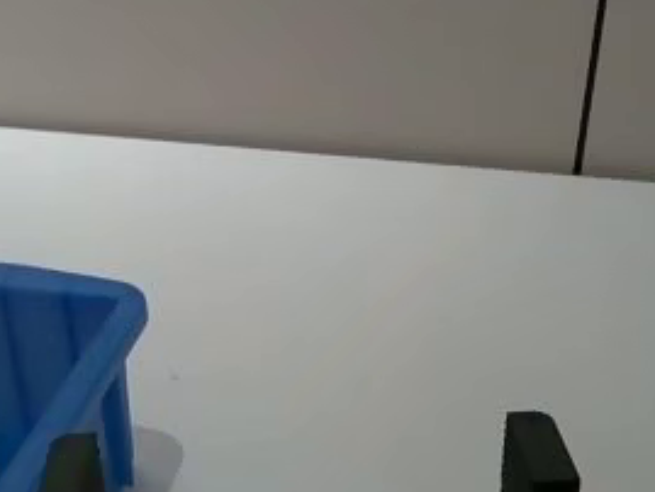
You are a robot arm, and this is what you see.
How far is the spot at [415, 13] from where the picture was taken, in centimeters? Roughly 52.8 cm.
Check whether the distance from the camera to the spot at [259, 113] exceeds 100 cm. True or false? False.
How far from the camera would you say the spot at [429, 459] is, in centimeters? Roughly 36.0 cm.
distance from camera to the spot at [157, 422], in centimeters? Roughly 37.3 cm.
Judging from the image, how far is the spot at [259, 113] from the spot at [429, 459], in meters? Roughly 0.280 m.
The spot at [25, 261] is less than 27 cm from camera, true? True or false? False.
